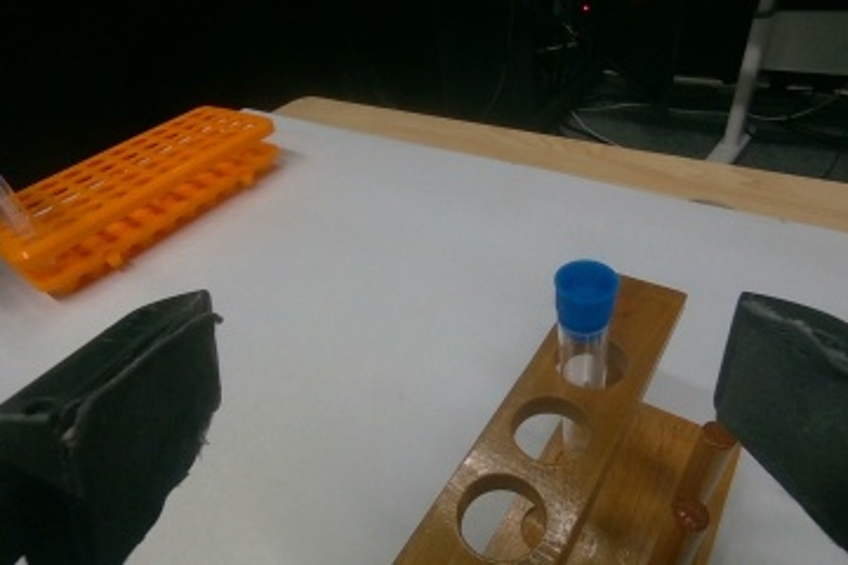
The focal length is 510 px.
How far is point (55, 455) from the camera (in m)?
0.054
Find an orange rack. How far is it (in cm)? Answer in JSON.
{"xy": [118, 201], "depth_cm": 40.4}
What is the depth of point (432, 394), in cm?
27.0
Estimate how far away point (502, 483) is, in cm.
14.3
